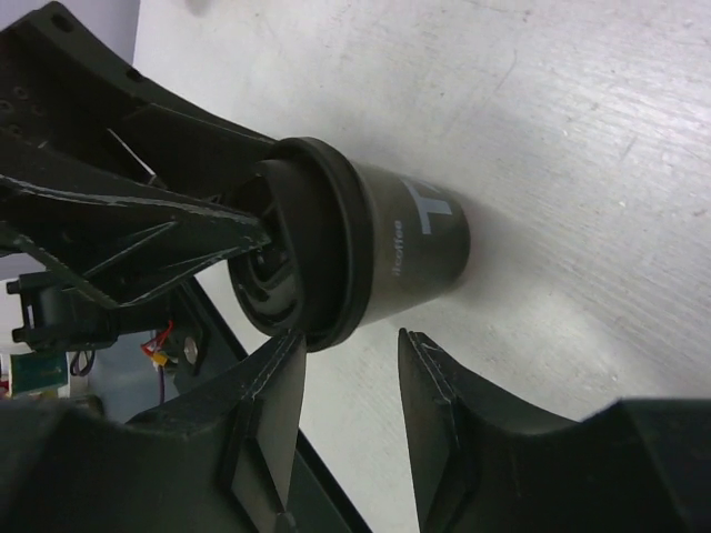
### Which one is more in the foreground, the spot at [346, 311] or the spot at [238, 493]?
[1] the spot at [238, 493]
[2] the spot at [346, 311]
[1] the spot at [238, 493]

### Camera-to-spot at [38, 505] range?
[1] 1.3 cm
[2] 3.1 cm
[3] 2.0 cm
[2] 3.1 cm

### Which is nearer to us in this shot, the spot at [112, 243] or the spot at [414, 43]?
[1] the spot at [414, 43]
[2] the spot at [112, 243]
[2] the spot at [112, 243]

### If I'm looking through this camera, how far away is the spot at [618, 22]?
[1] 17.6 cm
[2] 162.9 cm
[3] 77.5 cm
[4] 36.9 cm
[1] 17.6 cm

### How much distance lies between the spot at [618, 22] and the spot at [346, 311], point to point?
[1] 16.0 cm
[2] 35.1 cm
[1] 16.0 cm

